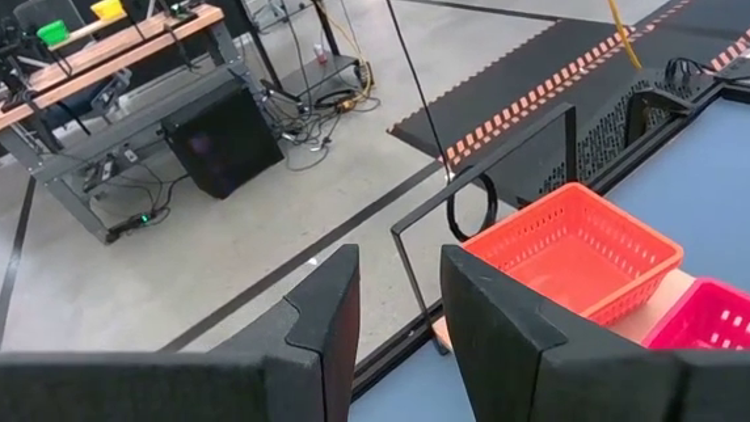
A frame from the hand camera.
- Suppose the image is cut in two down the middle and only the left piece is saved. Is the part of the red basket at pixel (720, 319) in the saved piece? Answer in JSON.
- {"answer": "no"}
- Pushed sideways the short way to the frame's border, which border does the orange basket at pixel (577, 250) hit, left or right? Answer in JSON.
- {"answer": "right"}
